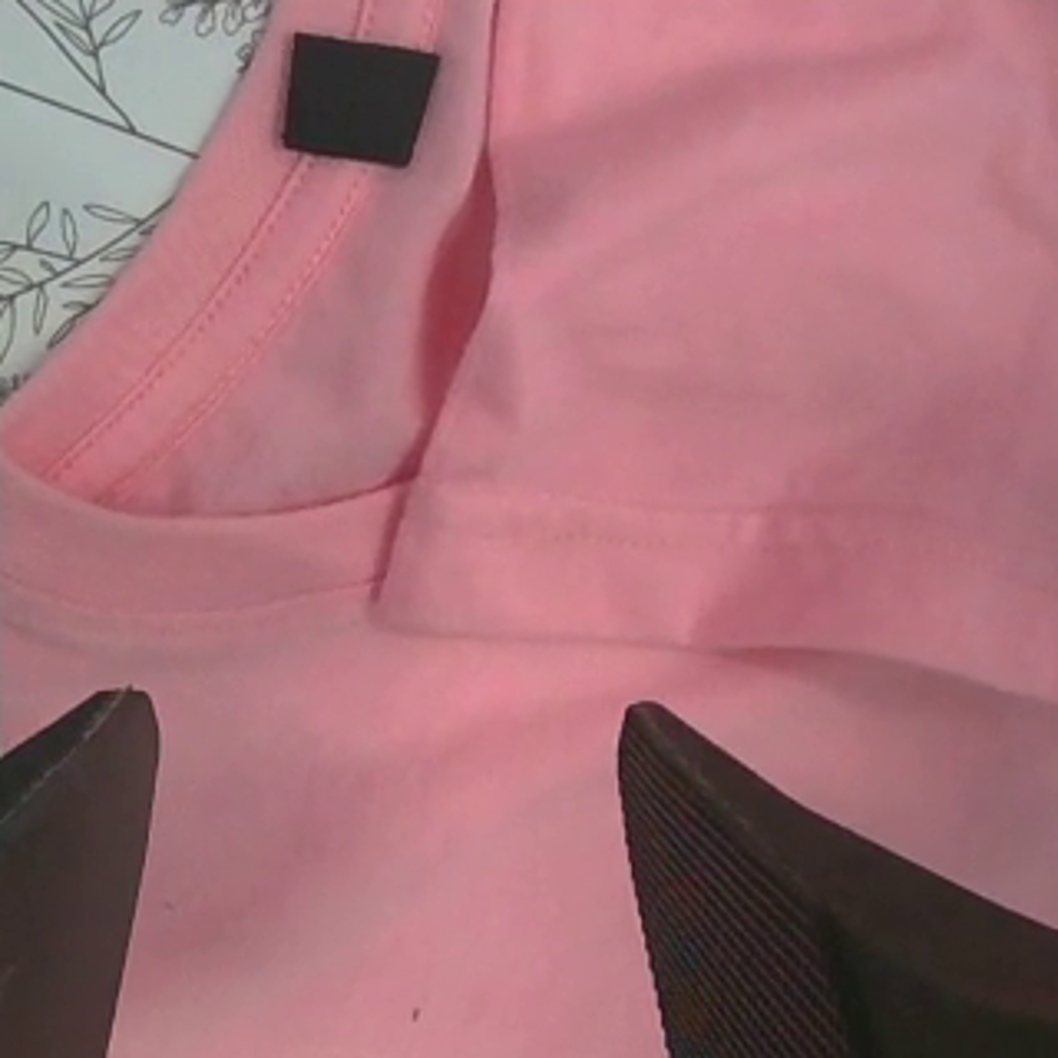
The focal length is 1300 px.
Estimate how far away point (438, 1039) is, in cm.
22.6
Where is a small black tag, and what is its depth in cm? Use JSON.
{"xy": [358, 94], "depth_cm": 18.1}
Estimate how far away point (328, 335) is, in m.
0.193
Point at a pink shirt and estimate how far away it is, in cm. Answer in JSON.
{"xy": [887, 342], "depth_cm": 21.2}
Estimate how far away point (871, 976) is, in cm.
7.2
